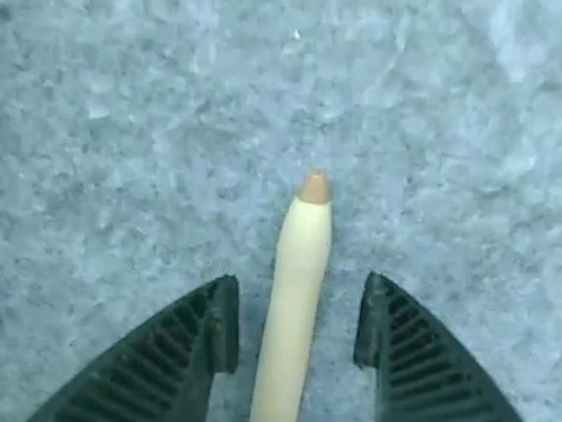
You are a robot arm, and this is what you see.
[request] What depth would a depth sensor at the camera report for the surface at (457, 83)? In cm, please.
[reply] 11.6 cm.
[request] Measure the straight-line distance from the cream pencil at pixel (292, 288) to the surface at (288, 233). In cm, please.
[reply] 1.2 cm.
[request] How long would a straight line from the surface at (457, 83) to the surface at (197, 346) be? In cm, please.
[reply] 7.0 cm.
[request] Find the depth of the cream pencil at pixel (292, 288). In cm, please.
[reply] 12.6 cm.
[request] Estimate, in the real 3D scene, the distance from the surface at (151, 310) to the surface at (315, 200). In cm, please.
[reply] 4.8 cm.
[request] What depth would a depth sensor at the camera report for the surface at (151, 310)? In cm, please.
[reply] 13.8 cm.
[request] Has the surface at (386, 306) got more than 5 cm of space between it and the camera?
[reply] Yes.
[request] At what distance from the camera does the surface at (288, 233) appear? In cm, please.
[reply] 12.4 cm.
